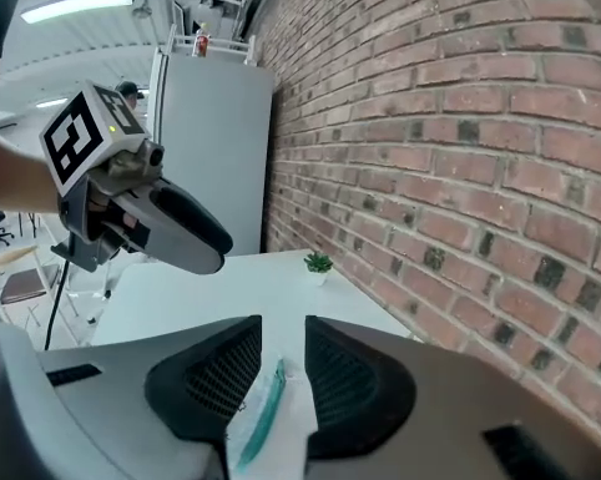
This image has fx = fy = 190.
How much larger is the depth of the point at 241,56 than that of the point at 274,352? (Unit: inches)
approximately 27.4 inches
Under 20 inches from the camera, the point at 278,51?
no
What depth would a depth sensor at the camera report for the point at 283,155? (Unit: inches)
approximately 33.5 inches
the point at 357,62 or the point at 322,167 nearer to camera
the point at 357,62
